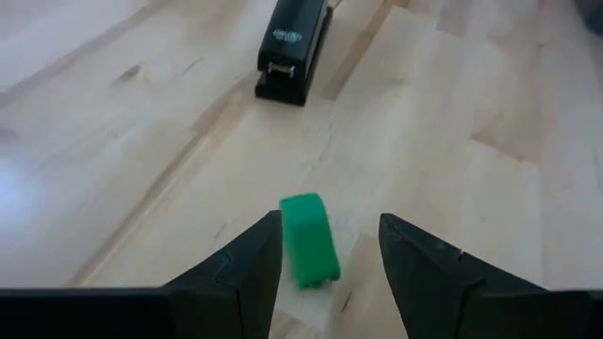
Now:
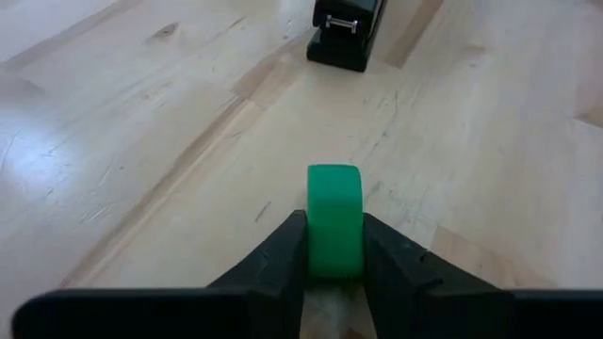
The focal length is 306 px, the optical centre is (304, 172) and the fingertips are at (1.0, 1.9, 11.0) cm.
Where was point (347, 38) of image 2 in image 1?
[287, 80]
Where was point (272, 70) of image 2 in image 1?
[226, 108]
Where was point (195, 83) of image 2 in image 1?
[159, 122]
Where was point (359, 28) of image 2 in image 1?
[295, 74]
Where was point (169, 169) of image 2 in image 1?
[139, 200]
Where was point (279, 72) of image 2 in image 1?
[231, 110]
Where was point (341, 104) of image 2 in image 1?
[285, 135]
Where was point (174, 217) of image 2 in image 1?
[147, 240]
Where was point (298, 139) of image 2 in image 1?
[249, 168]
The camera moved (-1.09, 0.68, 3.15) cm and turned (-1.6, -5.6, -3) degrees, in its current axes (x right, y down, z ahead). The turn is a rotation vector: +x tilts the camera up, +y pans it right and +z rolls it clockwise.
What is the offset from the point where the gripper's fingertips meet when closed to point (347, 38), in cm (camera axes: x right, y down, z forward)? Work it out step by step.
Same point in image 1: (287, 80)
Lens distortion: small
Corrected for the turn = (287, 80) rotated by (1.6, 5.6, 3) degrees = (322, 71)
Disparity in y = 71 − 38 = 33 px
Pixels from centre = 71 − 172 = -101 px
Depth = (focal length × move down − pixels from centre × move ahead) ÷ disparity = (306 × 0.68 − (-101) × 3.15) ÷ 33 = (208.08 − (-318.15)) ÷ 33 = 526.23 ÷ 33 = 15.9 cm
Right of the camera = (x − centre x) × depth ÷ focal length = (347 − 304) × 15.9 ÷ 306 = 2.2 cm
Down from the camera = (y − centre y) × depth ÷ focal length = (38 − 172) × 15.9 ÷ 306 = -7.0 cm
Offset = (right, down, depth) − fingertips = (2.2, -7.0, 15.9) − (1.0, 1.9, 11.0) = (1.2, -8.9, 4.9) cm
Between the fingers? no
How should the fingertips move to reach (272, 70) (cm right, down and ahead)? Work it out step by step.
Same point in image 1: (226, 108)
Lens distortion: small
Corrected for the turn = (226, 108) rotated by (1.6, 5.6, 3) degrees = (260, 97)
Disparity in y = 97 − 70 = 27 px
Pixels from centre = 97 − 172 = -75 px
Depth = (focal length × move down − pixels from centre × move ahead) ÷ disparity = (306 × 0.68 − (-75) × 3.15) ÷ 27 = (208.08 − (-236.25)) ÷ 27 = 444.33 ÷ 27 = 16.5 cm
Right of the camera = (x − centre x) × depth ÷ focal length = (272 − 304) × 16.5 ÷ 306 = -1.7 cm
Down from the camera = (y − centre y) × depth ÷ focal length = (70 − 172) × 16.5 ÷ 306 = -5.5 cm
Offset = (right, down, depth) − fingertips = (-1.7, -5.5, 16.5) − (1.0, 1.9, 11.0) = (-2.7, -7.4, 5.5) cm
Between the fingers? no
